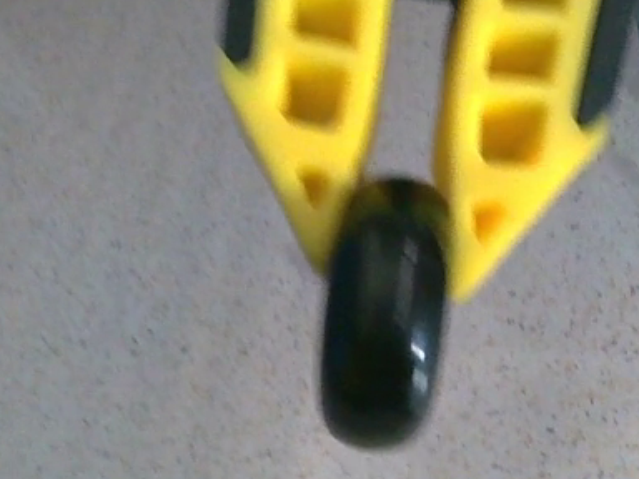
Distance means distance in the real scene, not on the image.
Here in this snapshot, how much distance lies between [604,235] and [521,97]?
0.30 meters

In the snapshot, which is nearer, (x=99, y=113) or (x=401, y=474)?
(x=401, y=474)

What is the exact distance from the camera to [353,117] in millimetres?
104

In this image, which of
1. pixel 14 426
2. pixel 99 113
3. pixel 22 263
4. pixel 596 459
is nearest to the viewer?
pixel 596 459

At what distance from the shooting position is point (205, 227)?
0.44m

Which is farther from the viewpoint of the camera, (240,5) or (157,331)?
(157,331)

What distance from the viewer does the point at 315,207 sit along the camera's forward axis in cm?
10.7

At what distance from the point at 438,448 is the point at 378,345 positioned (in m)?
0.25

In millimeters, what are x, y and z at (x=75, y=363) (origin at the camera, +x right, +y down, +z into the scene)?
(-147, 76, 401)

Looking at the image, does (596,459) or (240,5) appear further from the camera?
(596,459)

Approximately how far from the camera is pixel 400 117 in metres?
0.46

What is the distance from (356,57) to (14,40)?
0.61 meters

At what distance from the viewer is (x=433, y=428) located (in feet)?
1.07

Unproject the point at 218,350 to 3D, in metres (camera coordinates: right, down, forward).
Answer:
(-0.059, 0.065, 0.384)

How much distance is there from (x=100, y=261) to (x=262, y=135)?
1.203 ft

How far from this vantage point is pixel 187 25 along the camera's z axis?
58.1 centimetres

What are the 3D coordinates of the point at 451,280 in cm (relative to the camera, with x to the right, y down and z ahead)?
(2.1, 0.7, 10.3)

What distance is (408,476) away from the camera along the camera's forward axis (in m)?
0.32

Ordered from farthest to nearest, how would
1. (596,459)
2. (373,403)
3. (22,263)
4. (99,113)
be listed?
(99,113)
(22,263)
(596,459)
(373,403)

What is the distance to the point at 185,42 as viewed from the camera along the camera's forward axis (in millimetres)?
569

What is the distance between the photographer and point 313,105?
0.374ft

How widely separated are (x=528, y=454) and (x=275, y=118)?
0.26 m

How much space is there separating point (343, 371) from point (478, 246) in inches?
1.24
